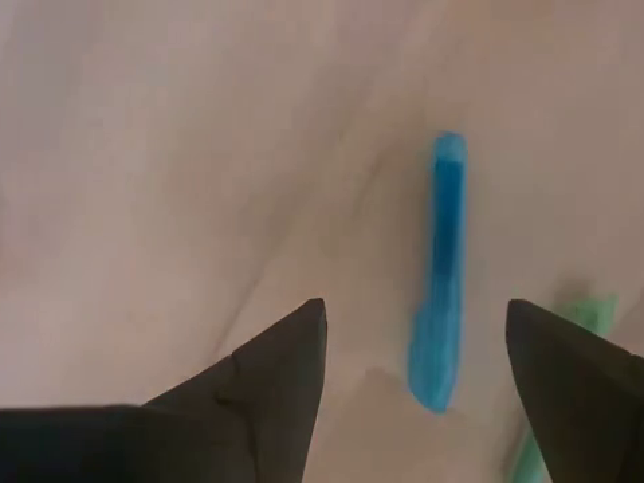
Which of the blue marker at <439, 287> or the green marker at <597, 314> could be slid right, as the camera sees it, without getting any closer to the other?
The green marker.

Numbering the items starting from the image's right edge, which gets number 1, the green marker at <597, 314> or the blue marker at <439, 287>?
The green marker.

